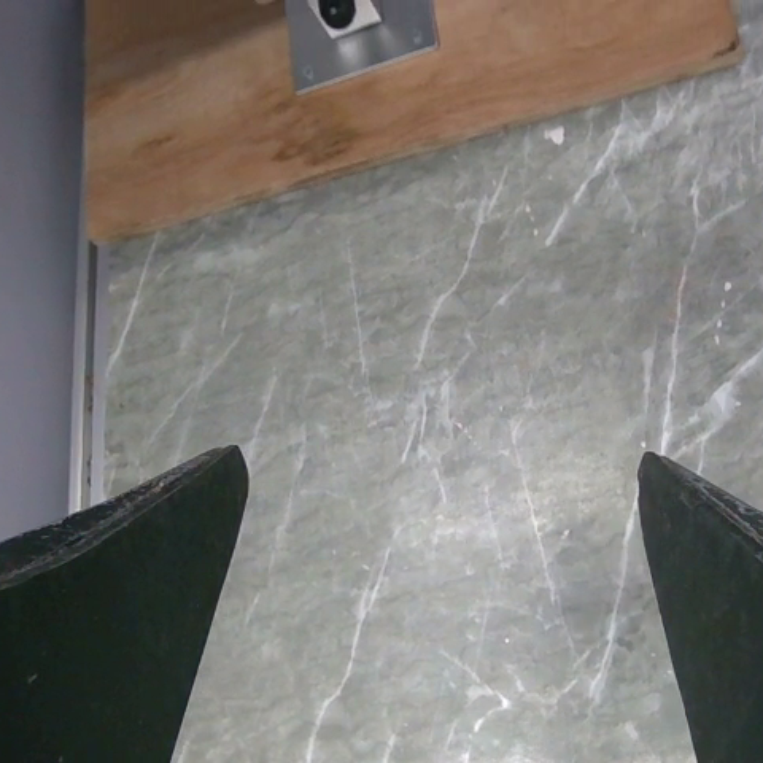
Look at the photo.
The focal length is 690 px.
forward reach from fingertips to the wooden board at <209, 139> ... 34.2cm
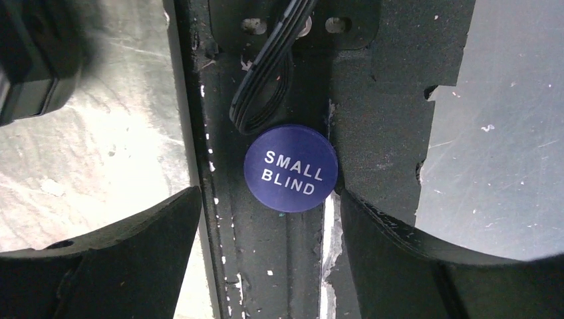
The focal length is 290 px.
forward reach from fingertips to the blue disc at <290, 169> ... 0.7cm
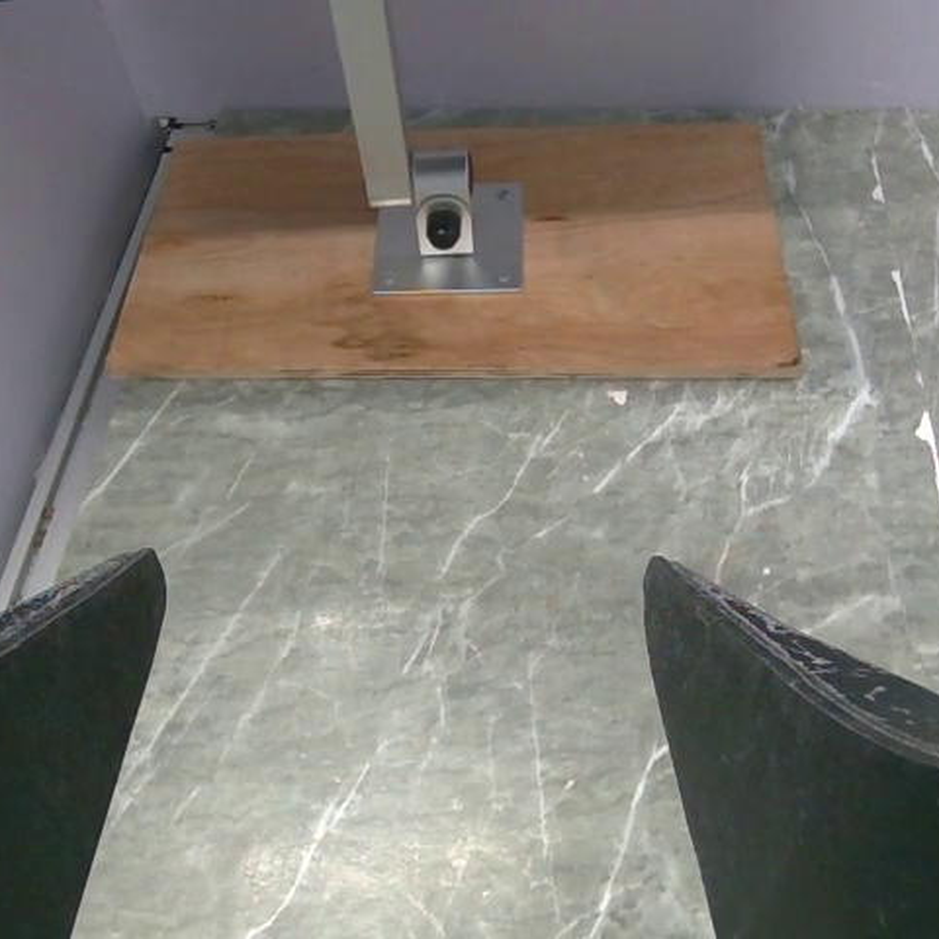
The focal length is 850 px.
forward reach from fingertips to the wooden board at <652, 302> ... 34.7cm
